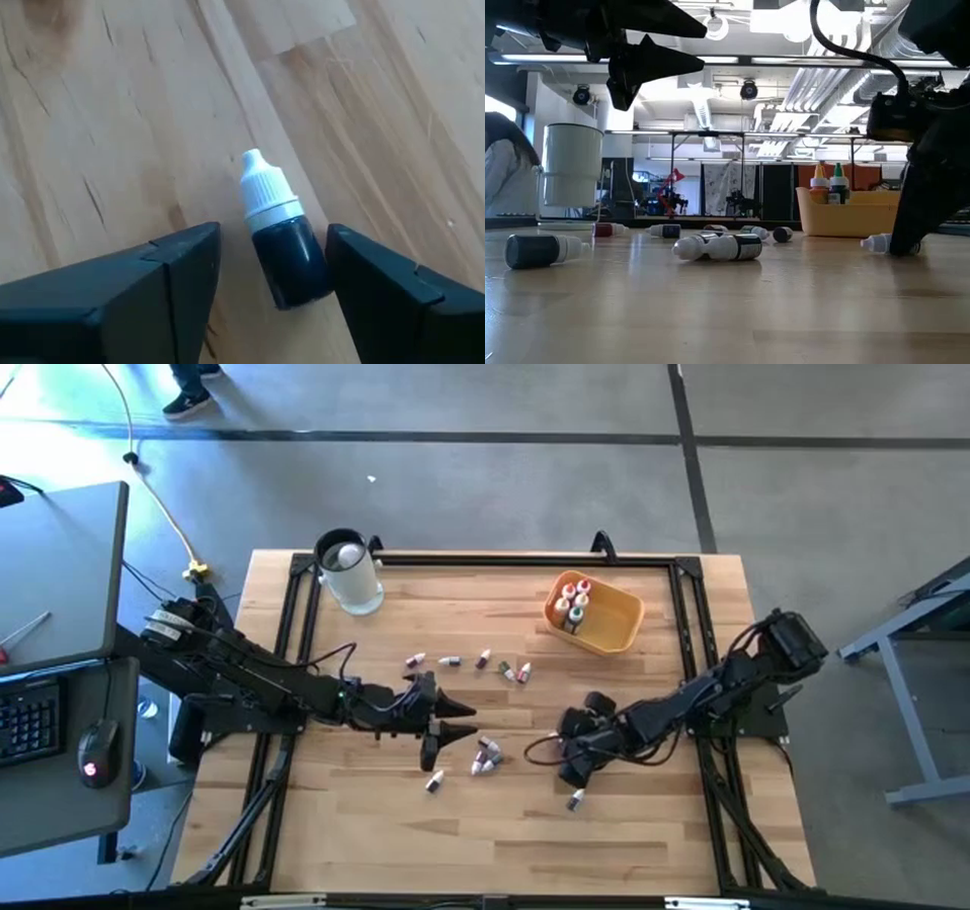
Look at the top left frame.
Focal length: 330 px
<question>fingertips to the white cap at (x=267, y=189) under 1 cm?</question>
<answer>No</answer>
